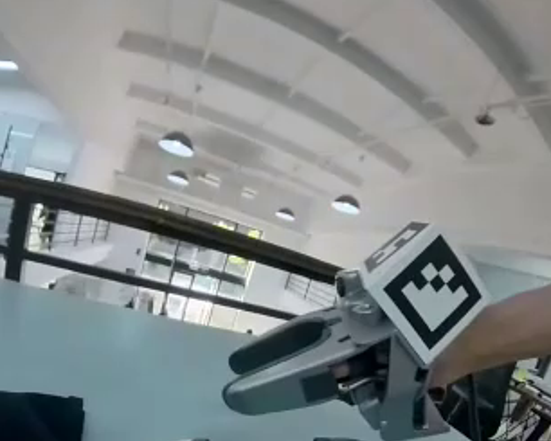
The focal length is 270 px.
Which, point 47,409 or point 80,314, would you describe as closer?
point 47,409

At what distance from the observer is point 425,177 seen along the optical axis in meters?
5.457

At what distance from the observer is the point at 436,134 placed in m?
4.290

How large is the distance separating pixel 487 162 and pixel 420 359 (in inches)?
219.15

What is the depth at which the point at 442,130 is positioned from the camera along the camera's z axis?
4.054 metres

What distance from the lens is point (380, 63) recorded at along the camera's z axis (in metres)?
3.553

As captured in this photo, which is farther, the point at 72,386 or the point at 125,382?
the point at 125,382

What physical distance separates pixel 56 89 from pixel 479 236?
21.735 ft

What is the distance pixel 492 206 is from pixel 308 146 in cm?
364.5

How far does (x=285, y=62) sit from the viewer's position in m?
4.081

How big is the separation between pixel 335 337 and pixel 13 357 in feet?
1.350

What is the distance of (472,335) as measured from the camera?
0.178 metres

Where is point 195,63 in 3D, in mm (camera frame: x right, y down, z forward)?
(-1212, -2557, 4252)

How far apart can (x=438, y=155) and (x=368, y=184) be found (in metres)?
2.058

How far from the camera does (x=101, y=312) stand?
518mm

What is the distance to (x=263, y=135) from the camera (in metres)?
5.806

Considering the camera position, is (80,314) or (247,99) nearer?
(80,314)

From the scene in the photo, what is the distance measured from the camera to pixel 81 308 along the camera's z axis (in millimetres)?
496

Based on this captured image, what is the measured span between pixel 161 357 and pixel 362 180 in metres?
6.729

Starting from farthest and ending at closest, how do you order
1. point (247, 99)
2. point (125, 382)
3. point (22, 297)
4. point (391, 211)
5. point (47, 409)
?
point (391, 211) → point (247, 99) → point (22, 297) → point (125, 382) → point (47, 409)

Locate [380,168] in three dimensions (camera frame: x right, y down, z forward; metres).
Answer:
(2.203, -1.165, 5.817)

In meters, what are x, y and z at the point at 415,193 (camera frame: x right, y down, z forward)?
(2.868, -0.664, 5.540)

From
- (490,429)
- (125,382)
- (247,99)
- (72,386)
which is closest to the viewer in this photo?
(72,386)
